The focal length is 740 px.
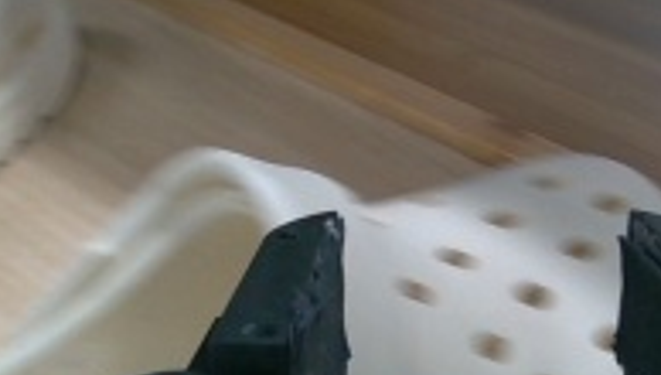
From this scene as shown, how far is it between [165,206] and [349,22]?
23.9cm

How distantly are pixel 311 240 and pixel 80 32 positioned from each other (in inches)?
12.75

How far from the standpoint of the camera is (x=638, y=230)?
9.4 cm

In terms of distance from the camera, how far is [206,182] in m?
0.154

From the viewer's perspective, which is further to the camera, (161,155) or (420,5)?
(420,5)

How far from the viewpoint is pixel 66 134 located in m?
0.325

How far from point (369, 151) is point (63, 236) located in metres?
0.121

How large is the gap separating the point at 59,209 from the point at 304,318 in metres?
0.236

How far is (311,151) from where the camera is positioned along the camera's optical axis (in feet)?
1.025

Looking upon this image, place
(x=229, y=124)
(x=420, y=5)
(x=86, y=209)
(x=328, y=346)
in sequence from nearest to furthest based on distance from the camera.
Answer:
(x=328, y=346) → (x=86, y=209) → (x=229, y=124) → (x=420, y=5)

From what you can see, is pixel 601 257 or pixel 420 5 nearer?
pixel 601 257

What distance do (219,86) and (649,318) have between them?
0.281 meters

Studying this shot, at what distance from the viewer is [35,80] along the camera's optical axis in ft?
1.033

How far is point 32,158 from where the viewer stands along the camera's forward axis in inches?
12.40

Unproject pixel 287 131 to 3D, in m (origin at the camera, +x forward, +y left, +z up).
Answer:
(0.323, 0.017, 0.024)

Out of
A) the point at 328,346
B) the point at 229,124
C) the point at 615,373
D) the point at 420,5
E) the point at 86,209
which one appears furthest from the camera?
the point at 420,5

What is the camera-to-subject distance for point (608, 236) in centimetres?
18.9

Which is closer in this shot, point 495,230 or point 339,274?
point 339,274

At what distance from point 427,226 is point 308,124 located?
0.149 metres

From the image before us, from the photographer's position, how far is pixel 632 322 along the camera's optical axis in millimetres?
94

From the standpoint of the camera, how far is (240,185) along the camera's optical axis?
136 mm

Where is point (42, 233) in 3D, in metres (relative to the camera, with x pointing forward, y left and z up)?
(0.284, 0.104, -0.017)

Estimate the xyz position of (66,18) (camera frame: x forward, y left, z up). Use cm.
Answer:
(34.0, 11.2, 7.2)
